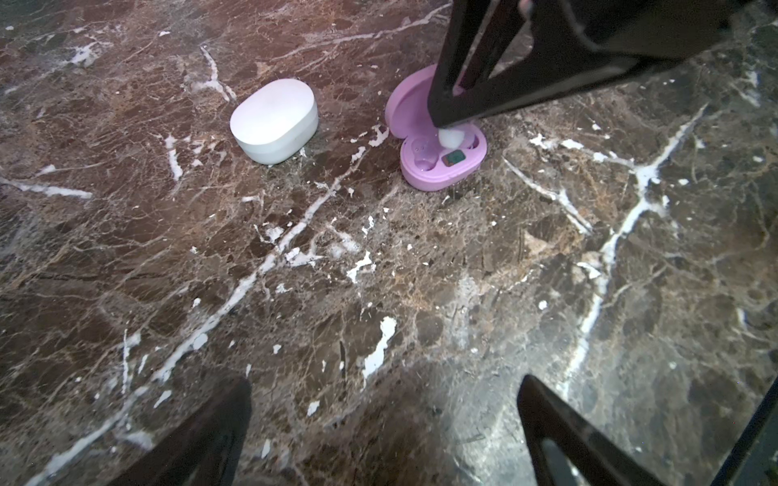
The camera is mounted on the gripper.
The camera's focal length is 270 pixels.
Does a 10 centimeters opening suffice to grasp the white charging case at [274, 122] across its width? True or false?
True
what is distance of the lilac case at [428, 174] to the camera
Use cm. A rough figure will do. Digits only.
17
Camera-to-white charging case at [274, 122] range? Use cm. A rough figure will do. Digits only.
17
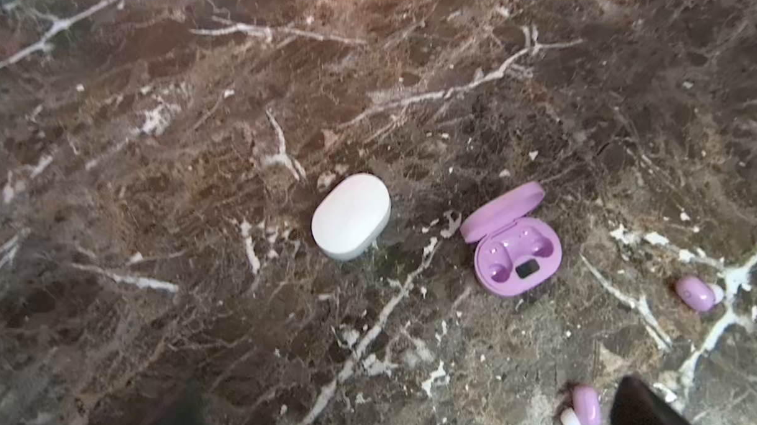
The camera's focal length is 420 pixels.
Does a 10 centimeters opening suffice to grasp the lilac charging case at [520, 250] across its width? True or false?
True
what is distance of the lilac charging case at [520, 250] to the camera
Use cm. A rough figure will do. Digits only.
28
Camera-to-white charging case at [349, 219] range? Use cm. A rough figure will do. Digits only.
28
